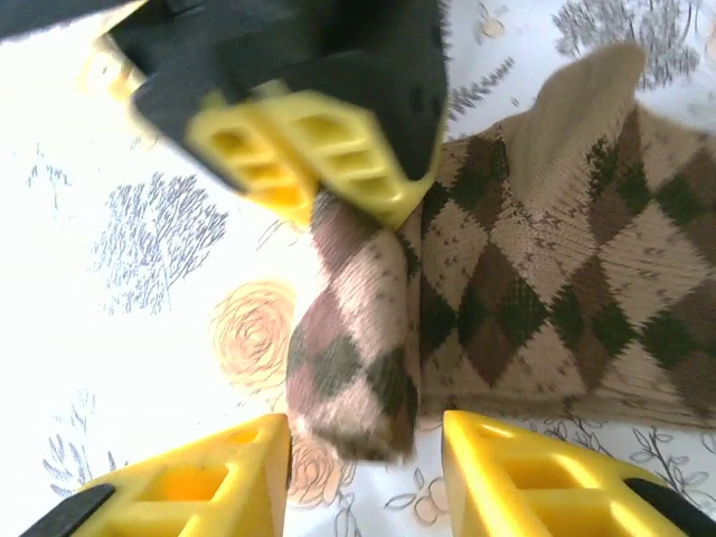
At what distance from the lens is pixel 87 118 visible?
0.609 feet

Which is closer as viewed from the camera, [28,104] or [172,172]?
[172,172]

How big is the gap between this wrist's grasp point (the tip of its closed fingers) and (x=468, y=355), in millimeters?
46

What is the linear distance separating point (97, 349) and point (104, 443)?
0.109ft

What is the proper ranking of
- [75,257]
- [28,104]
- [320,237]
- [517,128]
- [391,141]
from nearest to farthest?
[391,141] → [320,237] → [517,128] → [75,257] → [28,104]

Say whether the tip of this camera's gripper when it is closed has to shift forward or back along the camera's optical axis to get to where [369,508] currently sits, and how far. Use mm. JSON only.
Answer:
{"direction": "forward", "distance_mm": 31}

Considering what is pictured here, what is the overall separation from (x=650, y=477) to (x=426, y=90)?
0.247ft

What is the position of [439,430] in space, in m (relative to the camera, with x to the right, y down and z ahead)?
(0.023, 0.047, 0.127)

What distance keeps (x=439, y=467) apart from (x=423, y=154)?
0.287 ft

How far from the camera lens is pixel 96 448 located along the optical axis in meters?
0.147

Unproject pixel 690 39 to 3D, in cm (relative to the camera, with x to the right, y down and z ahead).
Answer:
(11.2, -7.7, 14.7)

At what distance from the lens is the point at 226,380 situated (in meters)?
0.144

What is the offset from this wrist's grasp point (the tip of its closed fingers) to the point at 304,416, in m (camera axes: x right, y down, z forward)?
(-0.014, -0.002, 0.006)

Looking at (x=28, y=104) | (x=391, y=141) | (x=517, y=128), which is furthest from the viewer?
(x=28, y=104)

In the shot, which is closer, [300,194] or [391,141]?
[391,141]

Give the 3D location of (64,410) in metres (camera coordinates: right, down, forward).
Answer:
(-0.106, 0.050, 0.154)

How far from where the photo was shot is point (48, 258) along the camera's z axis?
0.175 metres

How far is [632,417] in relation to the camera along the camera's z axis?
11.8 centimetres

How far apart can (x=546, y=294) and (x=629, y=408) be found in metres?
0.037

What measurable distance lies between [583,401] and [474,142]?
3.34 inches

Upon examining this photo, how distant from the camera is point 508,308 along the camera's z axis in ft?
0.405

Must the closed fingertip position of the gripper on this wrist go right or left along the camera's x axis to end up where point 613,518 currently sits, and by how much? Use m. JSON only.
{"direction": "right", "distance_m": 0.032}

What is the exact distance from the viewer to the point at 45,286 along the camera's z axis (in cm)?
17.1

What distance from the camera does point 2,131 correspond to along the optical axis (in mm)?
200

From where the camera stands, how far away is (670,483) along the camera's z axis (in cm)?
11.2

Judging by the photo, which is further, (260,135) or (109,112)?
(109,112)

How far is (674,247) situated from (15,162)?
0.256 metres
